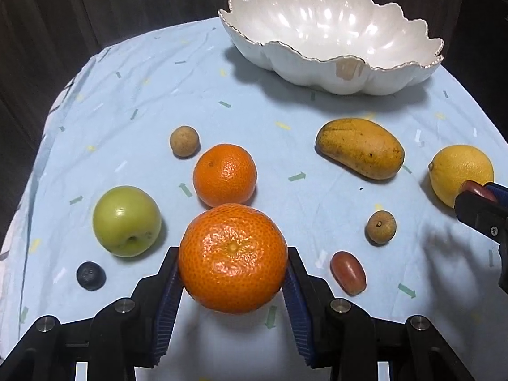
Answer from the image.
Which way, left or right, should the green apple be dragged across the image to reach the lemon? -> right
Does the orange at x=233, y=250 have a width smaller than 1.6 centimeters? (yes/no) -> no
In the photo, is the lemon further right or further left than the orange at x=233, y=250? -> right
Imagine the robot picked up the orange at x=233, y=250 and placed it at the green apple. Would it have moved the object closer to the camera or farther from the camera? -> farther
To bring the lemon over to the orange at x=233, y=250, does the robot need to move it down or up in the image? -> down
